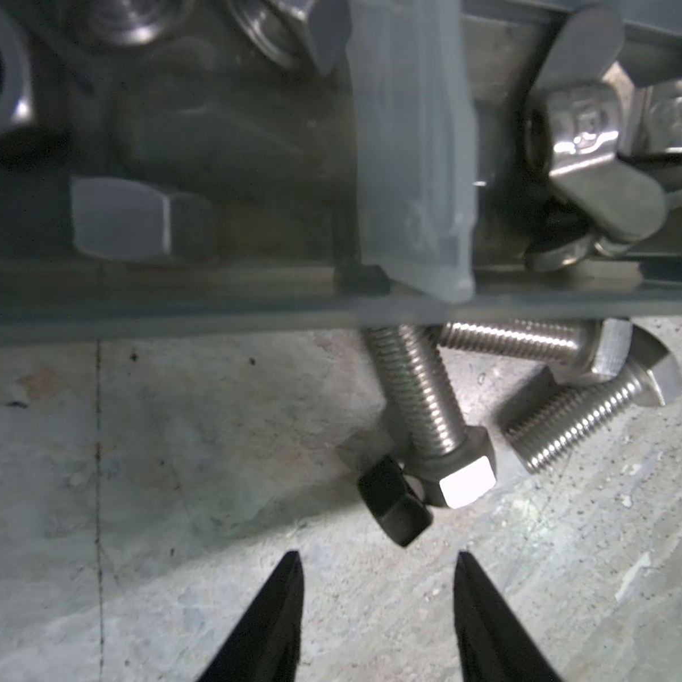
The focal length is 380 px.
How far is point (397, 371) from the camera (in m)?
0.096
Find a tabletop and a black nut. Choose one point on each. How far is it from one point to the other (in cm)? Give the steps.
Tabletop: pixel (17, 502), depth: about 9.2 cm
Black nut: pixel (395, 502), depth: about 9.8 cm
Gap in the image plane: about 9.2 cm
Depth gap = 9.8 - 9.2 = 0.6 cm
Total distance = sqrt(gap in the image plane^2 + depth gap^2) = sqrt(9.2^2 + 0.6^2) = 9.2 cm
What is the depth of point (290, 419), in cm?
10.5
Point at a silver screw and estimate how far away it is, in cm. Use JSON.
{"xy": [422, 401], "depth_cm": 9.7}
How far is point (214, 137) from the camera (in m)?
0.085
